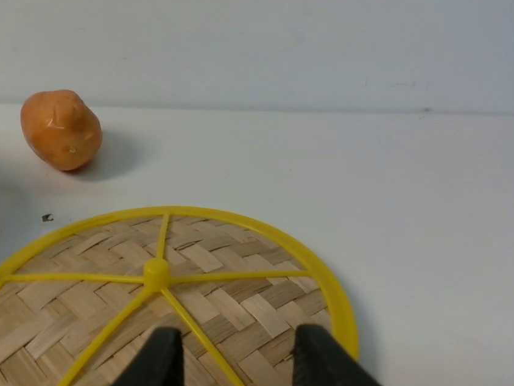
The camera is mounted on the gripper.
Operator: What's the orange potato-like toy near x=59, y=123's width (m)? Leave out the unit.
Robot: 0.07
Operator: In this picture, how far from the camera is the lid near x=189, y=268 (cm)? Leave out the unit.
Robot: 34
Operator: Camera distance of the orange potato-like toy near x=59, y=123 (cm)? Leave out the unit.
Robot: 43
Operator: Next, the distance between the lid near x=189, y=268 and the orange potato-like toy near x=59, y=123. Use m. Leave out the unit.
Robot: 0.18
